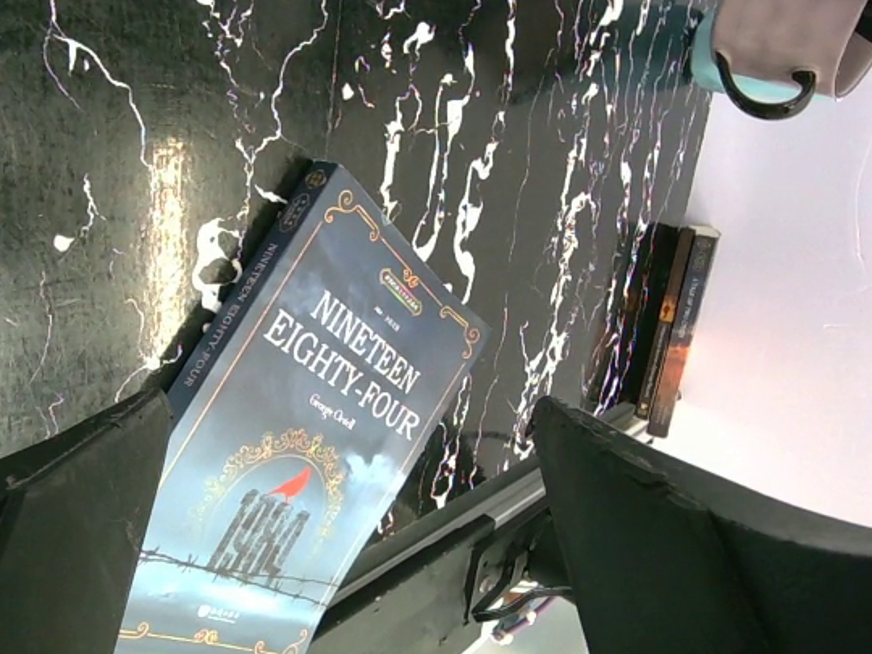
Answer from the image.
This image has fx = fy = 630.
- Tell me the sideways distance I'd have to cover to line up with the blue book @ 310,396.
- 2.1 cm to the left
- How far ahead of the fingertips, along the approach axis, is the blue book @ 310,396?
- approximately 7.4 cm
